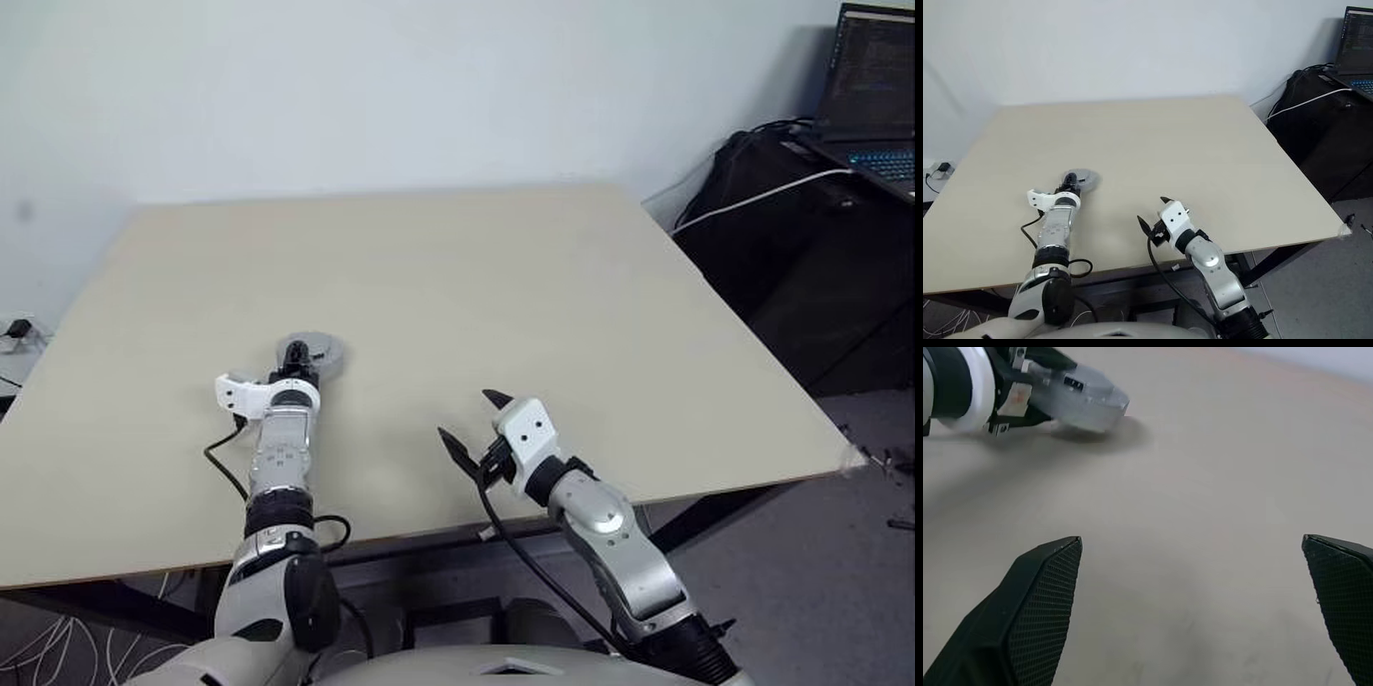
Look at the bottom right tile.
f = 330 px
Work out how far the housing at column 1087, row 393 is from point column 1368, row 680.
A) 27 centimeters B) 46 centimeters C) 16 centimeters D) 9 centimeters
A
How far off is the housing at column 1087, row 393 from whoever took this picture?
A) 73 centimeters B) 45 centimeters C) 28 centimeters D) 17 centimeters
C
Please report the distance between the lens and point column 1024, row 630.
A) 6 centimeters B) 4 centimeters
A
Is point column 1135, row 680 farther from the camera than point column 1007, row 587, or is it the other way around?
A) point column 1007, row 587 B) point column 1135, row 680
B
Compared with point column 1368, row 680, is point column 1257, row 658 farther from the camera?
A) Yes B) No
A
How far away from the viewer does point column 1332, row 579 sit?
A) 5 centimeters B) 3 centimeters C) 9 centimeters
C
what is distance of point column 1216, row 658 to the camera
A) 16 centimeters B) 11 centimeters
A
